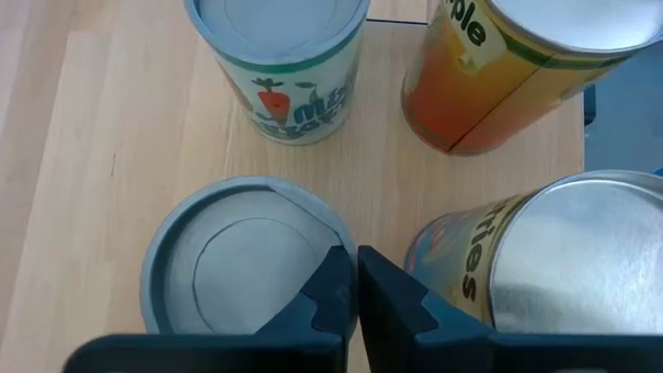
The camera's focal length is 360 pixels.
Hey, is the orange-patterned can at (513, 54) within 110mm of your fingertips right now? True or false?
true
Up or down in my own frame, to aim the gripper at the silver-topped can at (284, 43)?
up
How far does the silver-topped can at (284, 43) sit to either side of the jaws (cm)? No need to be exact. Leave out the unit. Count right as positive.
-2
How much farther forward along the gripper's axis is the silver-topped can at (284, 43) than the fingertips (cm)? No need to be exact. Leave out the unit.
4
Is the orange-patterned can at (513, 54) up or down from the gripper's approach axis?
up
